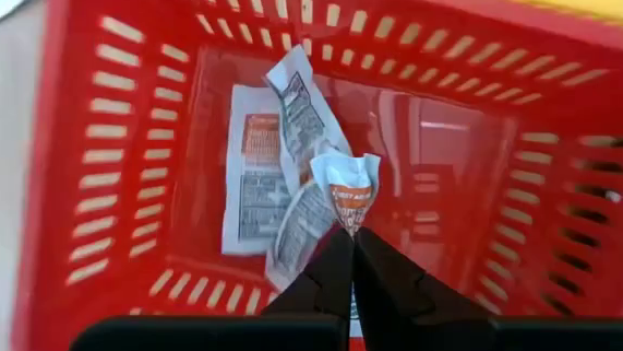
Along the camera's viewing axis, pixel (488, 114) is 133 mm out.
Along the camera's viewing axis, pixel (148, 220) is 128 mm out.
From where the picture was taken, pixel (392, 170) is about 136 mm away.
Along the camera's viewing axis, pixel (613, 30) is 78 mm out.
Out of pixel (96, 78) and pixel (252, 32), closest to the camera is pixel (96, 78).
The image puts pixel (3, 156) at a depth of 141 mm.
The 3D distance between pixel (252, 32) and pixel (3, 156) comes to 114 mm.
